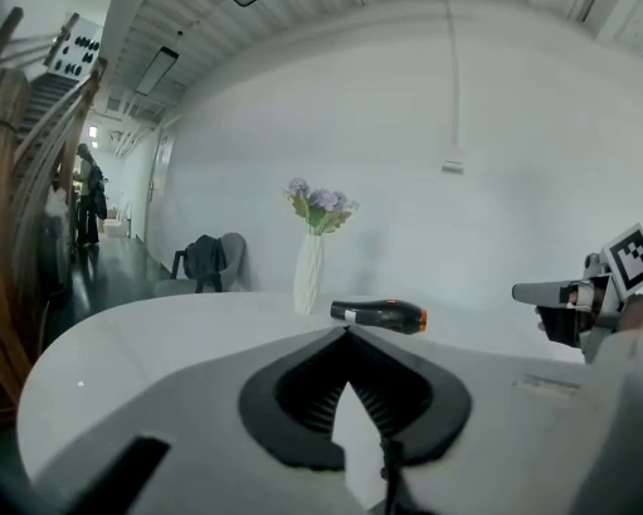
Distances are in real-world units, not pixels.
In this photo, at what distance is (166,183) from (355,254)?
2.597 meters

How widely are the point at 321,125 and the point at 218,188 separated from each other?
96.5cm

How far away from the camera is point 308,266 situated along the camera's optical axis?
465 millimetres

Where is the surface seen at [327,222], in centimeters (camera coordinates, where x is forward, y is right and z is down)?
(45.6, 1.5, -8.6)

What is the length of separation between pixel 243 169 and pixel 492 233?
1.461 metres

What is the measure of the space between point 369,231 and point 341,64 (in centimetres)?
99.4

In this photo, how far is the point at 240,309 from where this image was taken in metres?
0.475

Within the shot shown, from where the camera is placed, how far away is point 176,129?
1.878 meters

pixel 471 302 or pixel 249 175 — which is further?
pixel 249 175

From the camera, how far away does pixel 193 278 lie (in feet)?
3.946

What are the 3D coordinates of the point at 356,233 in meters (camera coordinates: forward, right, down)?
(0.847, 0.160, -0.109)

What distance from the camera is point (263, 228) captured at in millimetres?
1132

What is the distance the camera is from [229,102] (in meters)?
1.273

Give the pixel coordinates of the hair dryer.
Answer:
[378, 315]

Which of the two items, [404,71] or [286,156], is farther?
[286,156]

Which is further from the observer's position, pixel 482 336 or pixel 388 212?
pixel 388 212

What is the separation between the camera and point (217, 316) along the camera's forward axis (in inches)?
16.43

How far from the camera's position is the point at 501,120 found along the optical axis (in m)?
0.461
